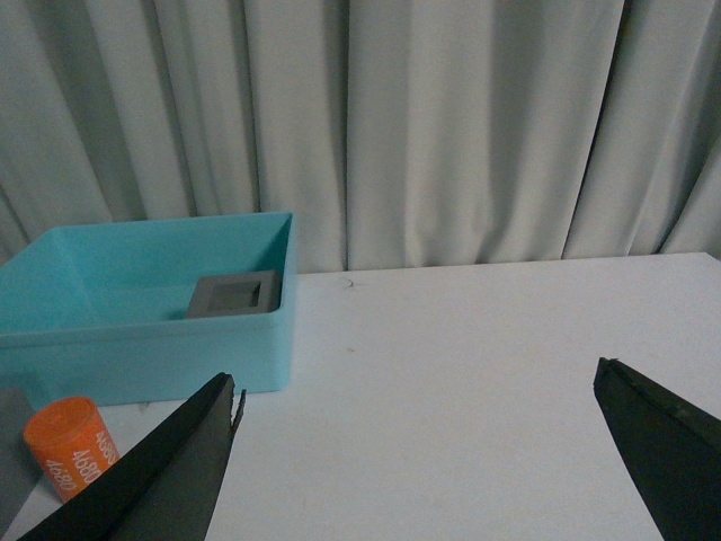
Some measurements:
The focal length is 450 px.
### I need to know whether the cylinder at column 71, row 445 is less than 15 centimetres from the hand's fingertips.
No.

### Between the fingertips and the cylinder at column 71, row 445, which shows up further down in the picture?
The cylinder at column 71, row 445.

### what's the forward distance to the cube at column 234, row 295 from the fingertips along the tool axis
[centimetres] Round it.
33

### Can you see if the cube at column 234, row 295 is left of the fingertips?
Yes.

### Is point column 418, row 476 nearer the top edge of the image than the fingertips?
No.

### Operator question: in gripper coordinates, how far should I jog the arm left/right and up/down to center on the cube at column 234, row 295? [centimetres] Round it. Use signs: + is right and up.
-14, -19

